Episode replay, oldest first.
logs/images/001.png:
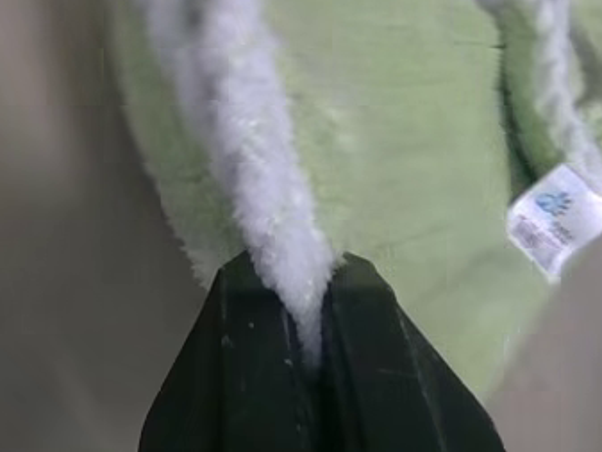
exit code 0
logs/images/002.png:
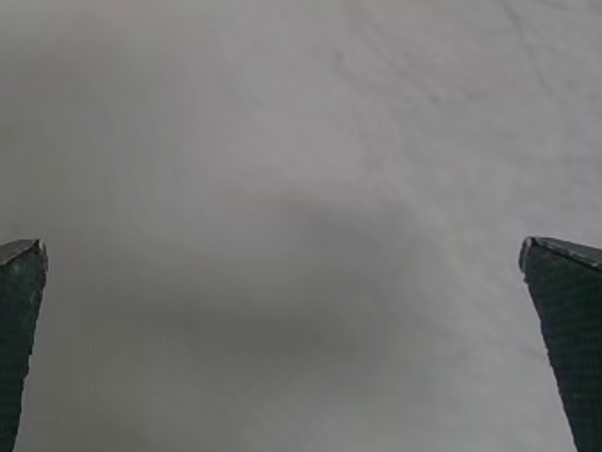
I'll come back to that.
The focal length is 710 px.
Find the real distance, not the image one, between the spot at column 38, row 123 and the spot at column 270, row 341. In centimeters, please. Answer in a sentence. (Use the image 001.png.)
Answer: Going straight from the spot at column 38, row 123 to the spot at column 270, row 341 covers 6.2 centimeters.
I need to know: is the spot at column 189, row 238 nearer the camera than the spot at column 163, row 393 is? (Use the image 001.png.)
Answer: Nope.
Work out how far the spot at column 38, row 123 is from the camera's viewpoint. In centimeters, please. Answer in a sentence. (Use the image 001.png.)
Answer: The spot at column 38, row 123 appears at a camera distance of 10.9 centimeters.
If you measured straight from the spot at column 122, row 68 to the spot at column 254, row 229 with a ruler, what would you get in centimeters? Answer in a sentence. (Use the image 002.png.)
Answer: The distance of the spot at column 122, row 68 from the spot at column 254, row 229 is about 4.8 centimeters.
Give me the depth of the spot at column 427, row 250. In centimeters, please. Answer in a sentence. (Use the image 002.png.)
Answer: The estimated depth of the spot at column 427, row 250 from the camera is 14.1 centimeters.
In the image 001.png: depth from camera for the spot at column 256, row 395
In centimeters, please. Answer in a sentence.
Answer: The picture puts the spot at column 256, row 395 at a depth of 6.5 centimeters.
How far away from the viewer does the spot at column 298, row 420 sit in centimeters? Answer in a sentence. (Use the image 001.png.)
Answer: The estimated depth of the spot at column 298, row 420 from the camera is 6.4 centimeters.
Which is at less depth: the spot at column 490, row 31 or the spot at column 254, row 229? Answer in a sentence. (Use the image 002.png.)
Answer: In the comparison between the spot at column 490, row 31 and the spot at column 254, row 229, the closer to the camera is the spot at column 254, row 229.
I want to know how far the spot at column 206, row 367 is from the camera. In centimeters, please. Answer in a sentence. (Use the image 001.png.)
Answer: The distance between the lens and the spot at column 206, row 367 is 6.9 centimeters.
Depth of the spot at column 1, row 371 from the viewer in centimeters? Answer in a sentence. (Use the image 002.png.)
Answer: The spot at column 1, row 371 sits 8.1 centimeters from the camera.
